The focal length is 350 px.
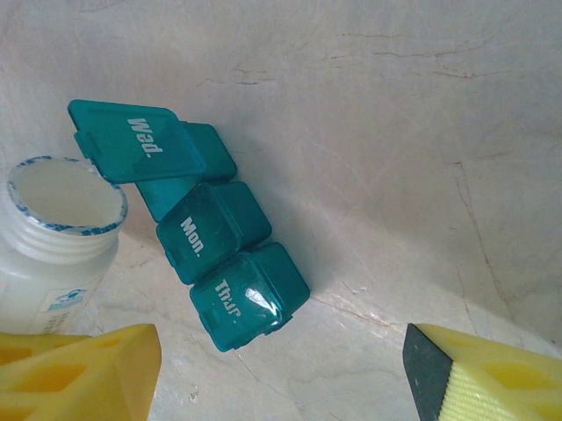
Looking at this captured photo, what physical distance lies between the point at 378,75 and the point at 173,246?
0.098m

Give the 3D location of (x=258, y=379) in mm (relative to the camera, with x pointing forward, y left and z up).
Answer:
(159, 8, -78)

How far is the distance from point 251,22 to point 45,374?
12.5 centimetres

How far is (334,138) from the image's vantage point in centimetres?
11.8

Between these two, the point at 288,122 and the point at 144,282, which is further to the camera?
the point at 144,282

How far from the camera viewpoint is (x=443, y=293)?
10.8cm

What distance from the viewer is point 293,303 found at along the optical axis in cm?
12.3

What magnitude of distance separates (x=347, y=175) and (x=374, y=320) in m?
0.052

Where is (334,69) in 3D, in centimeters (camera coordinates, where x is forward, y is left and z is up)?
(11.4, -1.9, 4.7)

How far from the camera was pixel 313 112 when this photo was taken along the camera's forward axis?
4.75 inches

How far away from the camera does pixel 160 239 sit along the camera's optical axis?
0.142m

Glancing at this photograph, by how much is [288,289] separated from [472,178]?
0.069 metres

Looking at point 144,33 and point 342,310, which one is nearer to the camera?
point 342,310

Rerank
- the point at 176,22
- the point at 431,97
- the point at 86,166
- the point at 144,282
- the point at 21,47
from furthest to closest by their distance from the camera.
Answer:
the point at 21,47, the point at 144,282, the point at 176,22, the point at 86,166, the point at 431,97

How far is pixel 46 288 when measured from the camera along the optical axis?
10.9cm

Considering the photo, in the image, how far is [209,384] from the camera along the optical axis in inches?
7.11

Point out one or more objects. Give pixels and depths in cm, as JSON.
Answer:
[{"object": "containers", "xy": [212, 224], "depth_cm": 12.5}]

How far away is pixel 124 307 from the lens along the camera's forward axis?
213mm
